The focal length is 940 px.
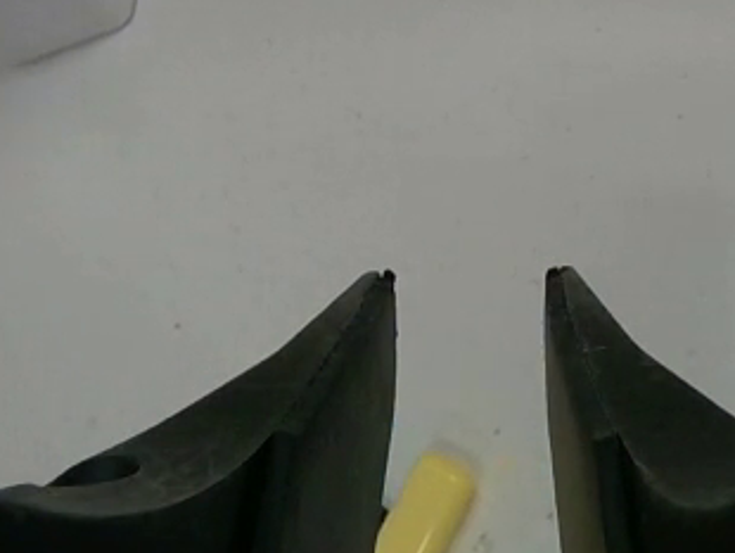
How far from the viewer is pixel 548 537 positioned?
0.324 metres

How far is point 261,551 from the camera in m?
0.074

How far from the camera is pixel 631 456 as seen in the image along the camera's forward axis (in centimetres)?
7.6

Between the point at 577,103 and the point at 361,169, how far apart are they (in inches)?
3.96

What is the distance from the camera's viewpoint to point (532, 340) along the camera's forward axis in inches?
13.73

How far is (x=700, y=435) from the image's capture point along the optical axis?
3.18 inches

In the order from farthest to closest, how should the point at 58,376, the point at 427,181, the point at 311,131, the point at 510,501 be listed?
the point at 58,376 → the point at 311,131 → the point at 427,181 → the point at 510,501

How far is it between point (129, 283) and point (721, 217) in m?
0.275

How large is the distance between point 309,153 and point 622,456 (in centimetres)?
36.7

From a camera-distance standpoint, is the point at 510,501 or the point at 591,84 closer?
the point at 510,501

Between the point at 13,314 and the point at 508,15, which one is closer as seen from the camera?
the point at 508,15

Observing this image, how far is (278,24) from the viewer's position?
0.472 m

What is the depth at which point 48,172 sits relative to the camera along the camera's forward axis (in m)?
0.519

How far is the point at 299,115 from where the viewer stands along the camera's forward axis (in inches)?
17.47

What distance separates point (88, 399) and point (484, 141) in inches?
8.43

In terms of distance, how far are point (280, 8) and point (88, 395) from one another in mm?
205

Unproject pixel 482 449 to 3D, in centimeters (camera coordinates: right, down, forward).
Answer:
(4.2, 6.2, 34.6)

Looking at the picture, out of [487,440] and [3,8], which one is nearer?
[487,440]

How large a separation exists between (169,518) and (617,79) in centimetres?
34.0

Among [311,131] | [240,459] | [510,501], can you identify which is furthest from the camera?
[311,131]

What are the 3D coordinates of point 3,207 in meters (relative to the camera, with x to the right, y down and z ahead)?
(-0.192, -0.038, 0.528)

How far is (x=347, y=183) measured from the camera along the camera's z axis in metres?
0.416

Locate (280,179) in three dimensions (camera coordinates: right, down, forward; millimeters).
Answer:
(-39, -45, 437)
